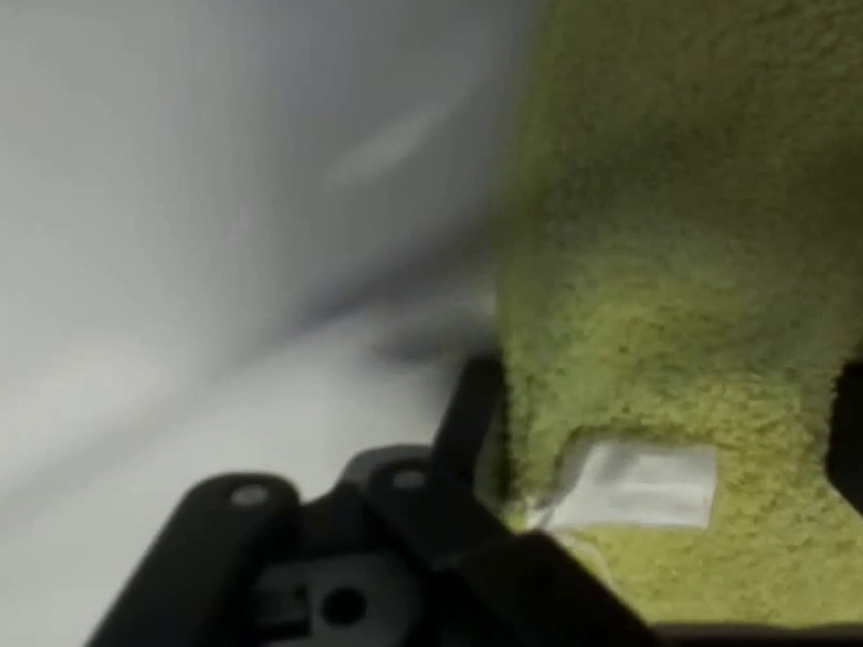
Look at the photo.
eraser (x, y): No eraser in this image
